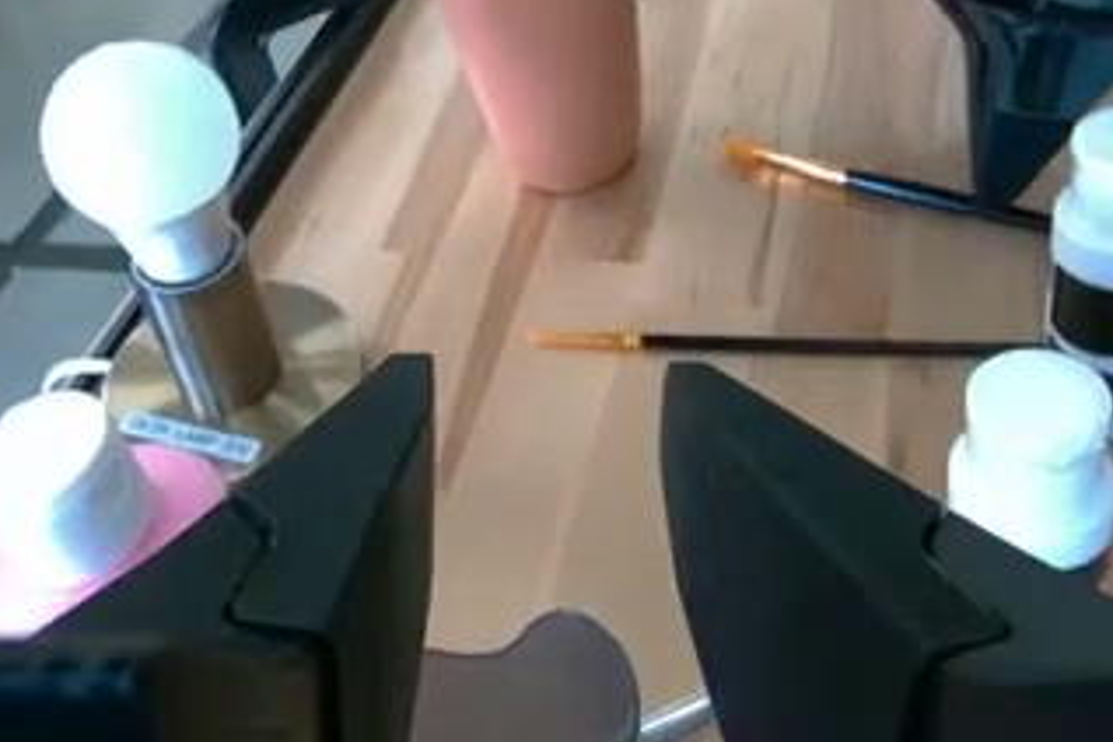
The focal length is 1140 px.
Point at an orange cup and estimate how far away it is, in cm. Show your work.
Pixel: (558, 61)
Edges: (448, 28), (633, 16)
Size in pixels = √((633 - 448)² + (28 - 16)²) = 185 px
True size ≈ 7.1 cm
Depth = focal length × true size / size in pixels = 1140 × 7.1 / 185 = 43.8 cm
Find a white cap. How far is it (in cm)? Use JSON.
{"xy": [50, 484], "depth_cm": 19.1}
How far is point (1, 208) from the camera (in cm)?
232.4
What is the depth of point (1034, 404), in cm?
22.7
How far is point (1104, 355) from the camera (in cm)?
30.5
